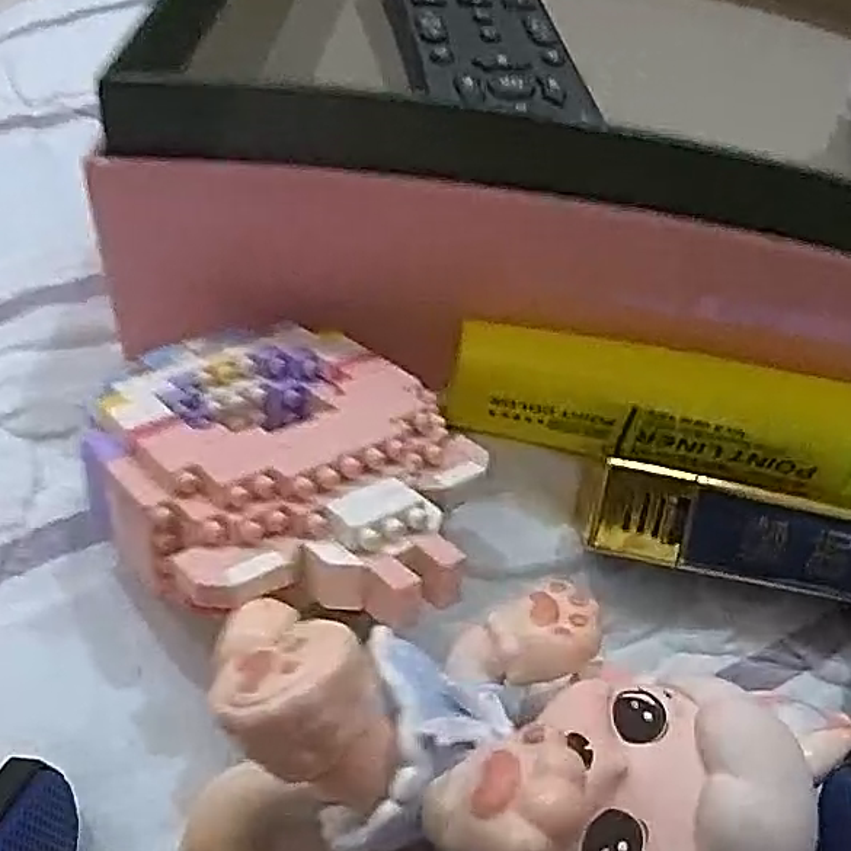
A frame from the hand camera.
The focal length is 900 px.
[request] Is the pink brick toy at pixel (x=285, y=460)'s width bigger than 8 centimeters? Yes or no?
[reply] no
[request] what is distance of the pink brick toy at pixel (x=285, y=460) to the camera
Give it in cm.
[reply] Roughly 12 centimeters from the viewpoint.
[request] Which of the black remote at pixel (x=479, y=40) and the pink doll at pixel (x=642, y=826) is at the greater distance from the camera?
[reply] The black remote is the more distant one.
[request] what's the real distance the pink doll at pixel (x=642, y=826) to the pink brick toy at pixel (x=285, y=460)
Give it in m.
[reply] Around 0.07 meters.
